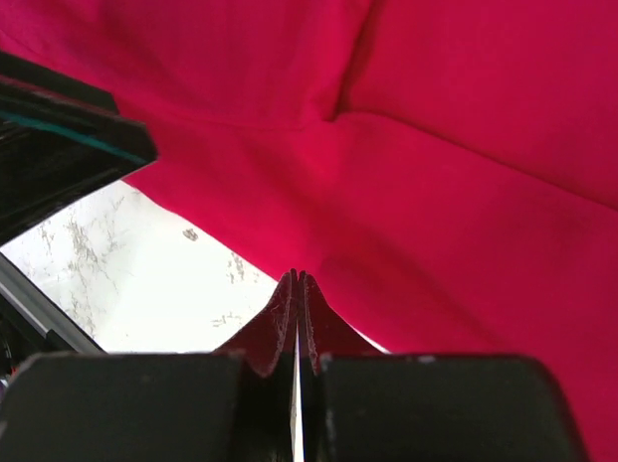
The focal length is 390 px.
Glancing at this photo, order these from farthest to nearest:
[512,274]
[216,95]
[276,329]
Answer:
[216,95] > [512,274] > [276,329]

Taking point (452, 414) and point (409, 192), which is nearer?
point (452, 414)

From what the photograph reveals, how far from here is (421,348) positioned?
166 millimetres

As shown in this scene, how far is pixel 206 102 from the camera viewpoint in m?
0.19

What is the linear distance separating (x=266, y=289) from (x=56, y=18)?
7.54 inches

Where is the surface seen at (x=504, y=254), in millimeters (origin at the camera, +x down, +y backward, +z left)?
(9, -142, -71)

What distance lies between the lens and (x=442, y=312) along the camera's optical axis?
159 millimetres

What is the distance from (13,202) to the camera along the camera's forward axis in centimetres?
10.7

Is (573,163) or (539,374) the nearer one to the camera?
(539,374)

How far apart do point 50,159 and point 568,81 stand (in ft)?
0.52

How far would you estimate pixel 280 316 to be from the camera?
0.327ft

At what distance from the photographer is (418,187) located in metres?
0.15

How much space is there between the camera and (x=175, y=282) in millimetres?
238

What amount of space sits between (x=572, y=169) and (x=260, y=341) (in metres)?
0.12

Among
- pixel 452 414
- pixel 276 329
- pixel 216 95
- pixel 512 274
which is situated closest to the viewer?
pixel 452 414

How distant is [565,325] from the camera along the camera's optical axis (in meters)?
0.14

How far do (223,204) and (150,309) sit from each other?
0.355 ft

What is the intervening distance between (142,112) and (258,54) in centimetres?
7.5

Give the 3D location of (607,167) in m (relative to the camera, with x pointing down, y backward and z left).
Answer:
(-0.020, -0.123, -0.095)

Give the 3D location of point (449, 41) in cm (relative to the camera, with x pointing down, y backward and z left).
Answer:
(-6.7, -13.5, -4.9)

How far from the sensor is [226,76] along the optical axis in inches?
7.11

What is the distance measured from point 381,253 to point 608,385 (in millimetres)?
91

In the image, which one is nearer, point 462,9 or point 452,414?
point 452,414
